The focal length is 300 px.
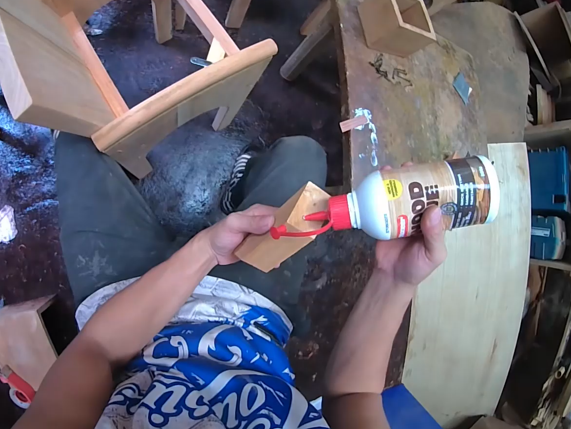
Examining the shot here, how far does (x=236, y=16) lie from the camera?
98.0 cm

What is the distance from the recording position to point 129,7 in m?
0.902

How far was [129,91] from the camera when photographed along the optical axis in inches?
36.90

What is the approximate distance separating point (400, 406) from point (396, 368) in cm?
22.6

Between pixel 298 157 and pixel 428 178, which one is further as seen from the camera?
pixel 298 157

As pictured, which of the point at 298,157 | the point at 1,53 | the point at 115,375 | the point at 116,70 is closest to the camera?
the point at 1,53

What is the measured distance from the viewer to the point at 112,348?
31.1cm

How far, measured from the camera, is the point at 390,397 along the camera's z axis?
4.515 ft

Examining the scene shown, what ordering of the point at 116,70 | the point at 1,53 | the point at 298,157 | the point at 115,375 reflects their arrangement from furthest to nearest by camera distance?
the point at 116,70 → the point at 298,157 → the point at 115,375 → the point at 1,53

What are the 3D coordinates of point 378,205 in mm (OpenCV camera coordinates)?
(88, -9, 271)

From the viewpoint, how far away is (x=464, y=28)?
48.03 inches

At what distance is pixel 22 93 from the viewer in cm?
20.7

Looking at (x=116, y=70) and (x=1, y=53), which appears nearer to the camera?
(x=1, y=53)

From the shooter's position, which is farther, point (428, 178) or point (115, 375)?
point (115, 375)

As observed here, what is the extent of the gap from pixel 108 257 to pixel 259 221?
0.895ft

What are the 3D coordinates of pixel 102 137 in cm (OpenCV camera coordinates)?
(-29.0, -12.8, 40.7)

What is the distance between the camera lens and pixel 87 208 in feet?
1.359

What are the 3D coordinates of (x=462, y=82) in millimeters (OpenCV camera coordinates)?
(615, -436, 808)

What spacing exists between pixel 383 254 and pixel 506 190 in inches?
50.10

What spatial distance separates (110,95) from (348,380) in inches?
27.75

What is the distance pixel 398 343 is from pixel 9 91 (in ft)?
5.667

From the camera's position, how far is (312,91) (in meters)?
1.201

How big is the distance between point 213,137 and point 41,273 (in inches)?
33.43
